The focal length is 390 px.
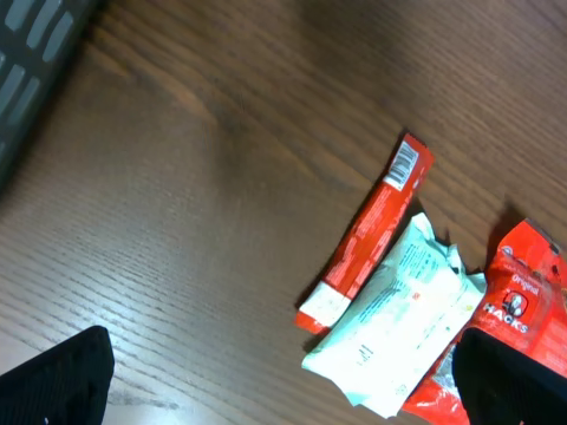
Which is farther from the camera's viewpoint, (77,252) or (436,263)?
(436,263)

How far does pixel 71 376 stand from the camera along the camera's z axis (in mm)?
78

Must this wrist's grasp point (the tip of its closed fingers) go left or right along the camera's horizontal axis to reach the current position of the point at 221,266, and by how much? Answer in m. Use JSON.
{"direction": "left", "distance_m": 0.040}

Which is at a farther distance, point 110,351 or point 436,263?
point 436,263

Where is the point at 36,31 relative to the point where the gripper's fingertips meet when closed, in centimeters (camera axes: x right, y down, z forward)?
(-10.4, -11.2, 6.7)

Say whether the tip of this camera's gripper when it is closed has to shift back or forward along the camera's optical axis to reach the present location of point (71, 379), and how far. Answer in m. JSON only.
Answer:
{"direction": "back", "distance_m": 0.017}

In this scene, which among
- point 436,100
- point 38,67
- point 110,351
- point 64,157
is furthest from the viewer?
point 436,100

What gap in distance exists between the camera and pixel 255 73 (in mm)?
258

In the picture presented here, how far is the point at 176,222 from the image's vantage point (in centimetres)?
25.3

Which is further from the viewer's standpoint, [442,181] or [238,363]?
[442,181]

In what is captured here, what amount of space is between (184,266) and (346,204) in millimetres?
120

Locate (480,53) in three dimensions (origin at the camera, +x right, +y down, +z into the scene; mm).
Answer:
(149, -121, 291)

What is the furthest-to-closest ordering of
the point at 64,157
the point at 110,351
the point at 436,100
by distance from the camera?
1. the point at 436,100
2. the point at 64,157
3. the point at 110,351

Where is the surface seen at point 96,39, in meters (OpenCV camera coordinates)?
(-0.117, -0.108, 0.238)

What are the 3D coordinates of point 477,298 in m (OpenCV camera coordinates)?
(0.137, 0.061, 0.271)

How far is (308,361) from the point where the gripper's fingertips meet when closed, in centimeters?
18.4

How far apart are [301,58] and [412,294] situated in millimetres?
178

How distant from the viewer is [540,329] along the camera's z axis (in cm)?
27.2

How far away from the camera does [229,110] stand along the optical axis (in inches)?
10.07

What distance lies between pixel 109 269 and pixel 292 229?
12.3 centimetres

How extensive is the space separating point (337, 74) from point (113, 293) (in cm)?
21.1

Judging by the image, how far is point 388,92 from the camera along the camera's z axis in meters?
0.277

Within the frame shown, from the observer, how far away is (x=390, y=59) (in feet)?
0.907

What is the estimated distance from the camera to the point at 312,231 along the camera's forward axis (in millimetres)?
271

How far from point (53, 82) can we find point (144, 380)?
0.645ft

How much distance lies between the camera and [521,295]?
0.886ft

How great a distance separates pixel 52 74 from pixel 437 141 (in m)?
0.255
